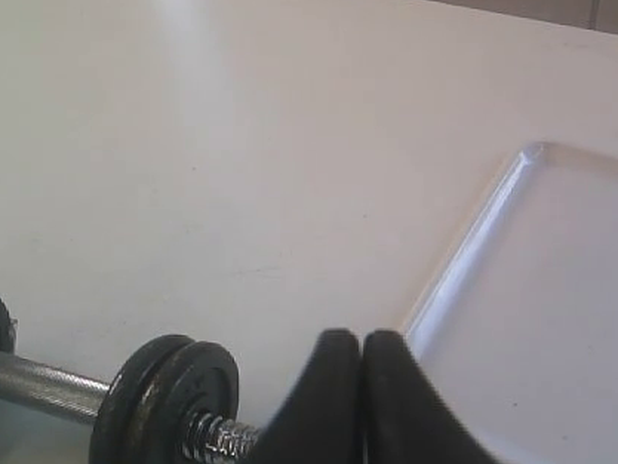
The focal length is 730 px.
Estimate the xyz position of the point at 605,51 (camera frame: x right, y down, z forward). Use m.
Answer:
(0.263, -0.160, 0.630)

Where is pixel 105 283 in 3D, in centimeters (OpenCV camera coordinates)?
(-14.3, 3.6, 53.0)

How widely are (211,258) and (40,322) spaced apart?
0.12 meters

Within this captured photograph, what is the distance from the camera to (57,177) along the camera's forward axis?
617 millimetres

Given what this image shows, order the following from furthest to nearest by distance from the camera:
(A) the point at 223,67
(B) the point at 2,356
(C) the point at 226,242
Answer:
1. (A) the point at 223,67
2. (C) the point at 226,242
3. (B) the point at 2,356

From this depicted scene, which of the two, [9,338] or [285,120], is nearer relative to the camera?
[9,338]

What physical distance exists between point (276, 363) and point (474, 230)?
0.540 ft

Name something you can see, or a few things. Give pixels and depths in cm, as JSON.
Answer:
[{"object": "paired discs", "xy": [166, 429], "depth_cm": 36.8}]

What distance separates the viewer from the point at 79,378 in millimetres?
423

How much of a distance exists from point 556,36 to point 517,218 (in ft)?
0.76

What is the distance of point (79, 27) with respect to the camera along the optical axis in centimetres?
77.9

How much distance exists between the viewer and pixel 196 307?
1.652ft

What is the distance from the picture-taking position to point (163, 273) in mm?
529

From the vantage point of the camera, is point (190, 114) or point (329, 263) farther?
point (190, 114)

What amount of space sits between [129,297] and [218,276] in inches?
2.45

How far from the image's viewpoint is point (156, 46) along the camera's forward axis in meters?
0.73

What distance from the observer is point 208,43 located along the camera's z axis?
72.5cm

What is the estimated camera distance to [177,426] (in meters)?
0.38
